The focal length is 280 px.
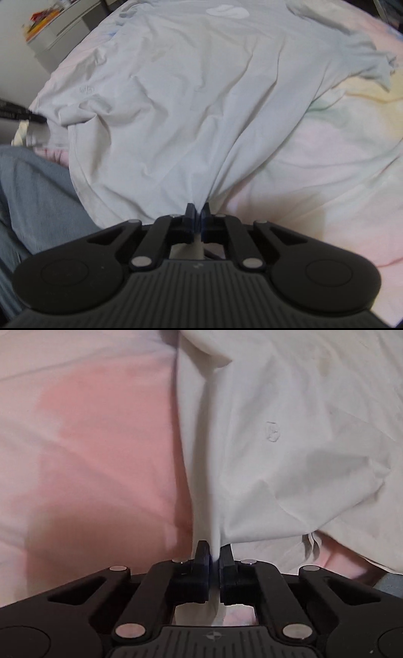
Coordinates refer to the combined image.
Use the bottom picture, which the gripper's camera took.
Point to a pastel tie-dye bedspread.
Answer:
(47, 416)

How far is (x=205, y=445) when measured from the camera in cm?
18.3

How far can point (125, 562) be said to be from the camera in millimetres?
180

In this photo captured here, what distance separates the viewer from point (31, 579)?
6.27 inches

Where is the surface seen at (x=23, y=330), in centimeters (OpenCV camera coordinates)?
(-18.2, -16.0, 20.9)

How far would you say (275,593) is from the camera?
7.8 centimetres

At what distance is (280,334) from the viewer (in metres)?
0.291

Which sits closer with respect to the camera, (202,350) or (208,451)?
(208,451)

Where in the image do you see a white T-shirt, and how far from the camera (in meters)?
(293,386), 0.264 meters

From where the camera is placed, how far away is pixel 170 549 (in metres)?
0.190

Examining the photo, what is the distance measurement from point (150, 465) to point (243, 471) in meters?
0.067

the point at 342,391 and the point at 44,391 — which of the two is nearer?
the point at 44,391

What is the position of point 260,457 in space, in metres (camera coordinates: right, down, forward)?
(0.045, -0.027, 0.212)

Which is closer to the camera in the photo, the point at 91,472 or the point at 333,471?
the point at 91,472

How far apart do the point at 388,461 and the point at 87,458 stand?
29.6cm

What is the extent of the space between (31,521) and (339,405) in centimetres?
31.3

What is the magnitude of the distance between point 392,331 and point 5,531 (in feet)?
2.312

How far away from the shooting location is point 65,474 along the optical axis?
18.3cm

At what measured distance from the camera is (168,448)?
0.212 m
